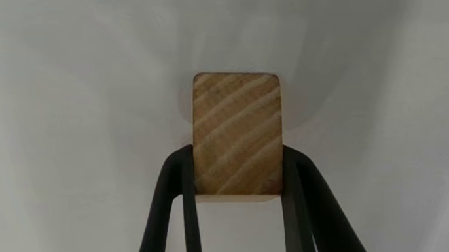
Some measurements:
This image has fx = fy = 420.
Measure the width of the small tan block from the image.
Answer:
Something like 1 inch.
